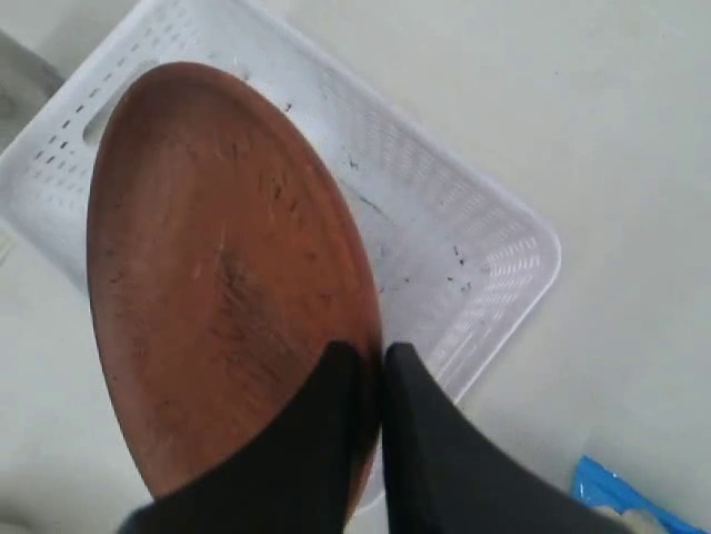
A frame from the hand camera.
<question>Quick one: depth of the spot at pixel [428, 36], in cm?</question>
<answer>About 33.2 centimeters.</answer>
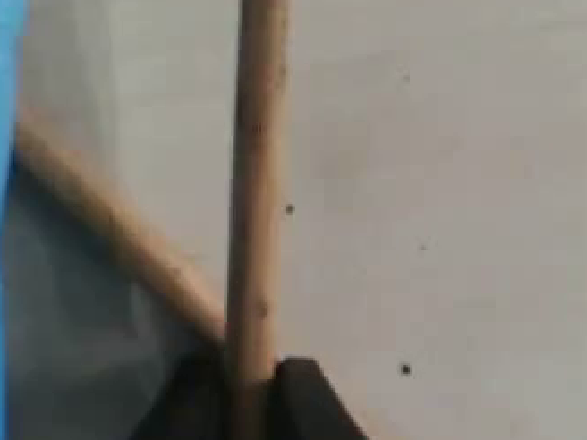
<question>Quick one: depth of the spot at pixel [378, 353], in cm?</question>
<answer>About 13.2 centimeters.</answer>
